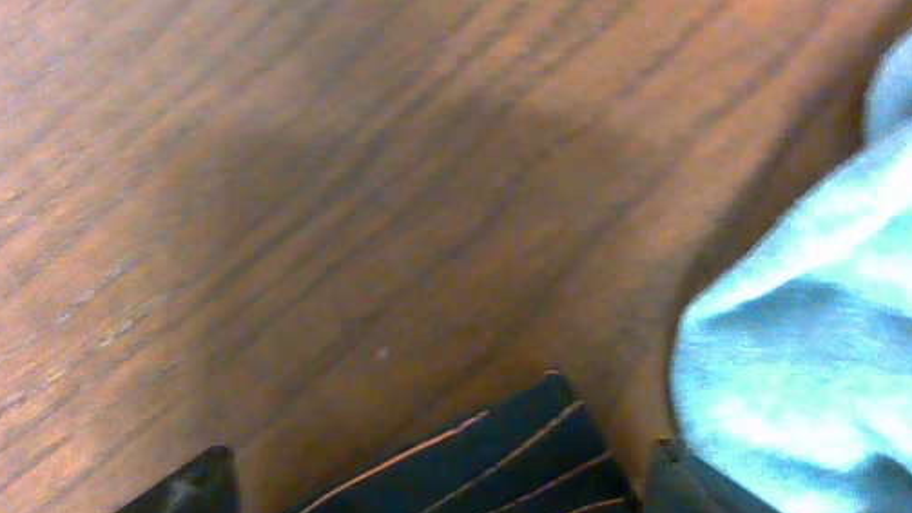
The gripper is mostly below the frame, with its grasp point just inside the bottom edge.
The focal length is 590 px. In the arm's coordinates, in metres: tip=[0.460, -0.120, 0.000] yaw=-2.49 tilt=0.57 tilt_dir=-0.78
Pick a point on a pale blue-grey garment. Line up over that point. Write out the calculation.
Pale blue-grey garment: pixel (847, 359)
Where the gripper would land: (440, 482)
Gap right in the image: about 0.064 m
Gap up in the image: about 0.021 m
Image right, in the arm's axes = (cos(yaw), sin(yaw)) = (cos(-2.49), sin(-2.49)) = (-0.795, -0.606)
Image up, in the arm's axes = (-sin(yaw), cos(yaw)) = (0.606, -0.795)
Move = gap right * image right + gap up * image up = 0.064 * (-0.795, -0.606) + 0.021 * (0.606, -0.795) = (-0.038, -0.055) m
New position = tip + move = (0.460, -0.120) + (-0.038, -0.055) = (0.422, -0.175) m
Distance to move = sqrt((-0.038)^2 + (-0.055)^2) = 0.067 m
Lined up before moving (within 0.02 m)? 0.067 >= 0.02, so no
